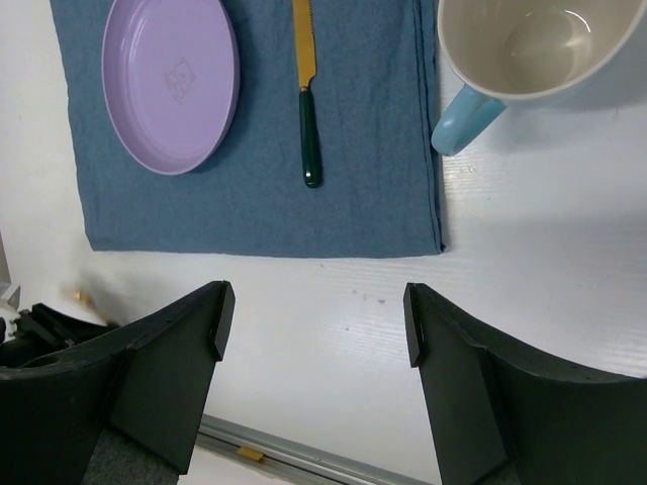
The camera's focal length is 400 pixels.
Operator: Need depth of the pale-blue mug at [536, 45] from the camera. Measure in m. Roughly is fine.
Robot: About 0.25 m.
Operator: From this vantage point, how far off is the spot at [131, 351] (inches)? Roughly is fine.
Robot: Maybe 3 in.
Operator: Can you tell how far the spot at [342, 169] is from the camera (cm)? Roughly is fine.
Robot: About 33 cm.
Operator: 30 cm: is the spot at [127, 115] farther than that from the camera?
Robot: Yes.
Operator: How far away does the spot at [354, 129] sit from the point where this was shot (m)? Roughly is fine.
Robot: The depth is 0.32 m.
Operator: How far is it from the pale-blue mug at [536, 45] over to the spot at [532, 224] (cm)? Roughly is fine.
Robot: About 11 cm, straight-line.
